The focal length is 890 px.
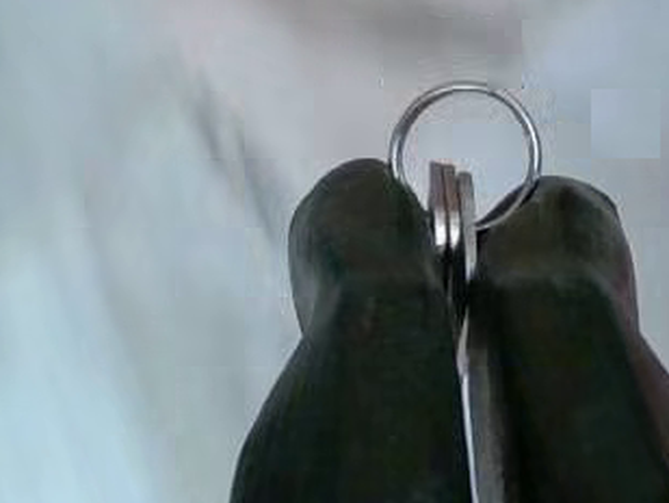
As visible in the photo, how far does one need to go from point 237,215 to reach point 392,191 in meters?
0.625

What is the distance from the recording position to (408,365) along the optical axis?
0.066 m

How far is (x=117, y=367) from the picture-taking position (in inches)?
27.40

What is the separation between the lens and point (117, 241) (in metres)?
0.725

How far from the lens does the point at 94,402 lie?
69.4 cm

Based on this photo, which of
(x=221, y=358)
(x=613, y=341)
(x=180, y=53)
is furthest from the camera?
(x=180, y=53)

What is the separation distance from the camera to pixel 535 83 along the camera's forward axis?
69.0cm

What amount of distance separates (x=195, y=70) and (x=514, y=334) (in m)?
0.723

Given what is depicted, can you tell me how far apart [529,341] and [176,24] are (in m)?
0.755

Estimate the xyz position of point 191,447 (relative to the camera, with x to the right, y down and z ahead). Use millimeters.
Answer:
(-107, 147, 671)

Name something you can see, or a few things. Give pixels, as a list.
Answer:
- silver key ring (462,137)

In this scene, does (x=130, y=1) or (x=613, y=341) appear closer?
(x=613, y=341)

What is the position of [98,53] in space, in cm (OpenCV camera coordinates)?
(-21.1, -17.8, 78.1)

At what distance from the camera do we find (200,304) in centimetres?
69.5

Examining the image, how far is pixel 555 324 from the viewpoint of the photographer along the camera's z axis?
0.067 meters

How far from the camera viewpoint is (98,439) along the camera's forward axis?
2.256ft

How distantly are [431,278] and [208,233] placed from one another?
64.3 centimetres
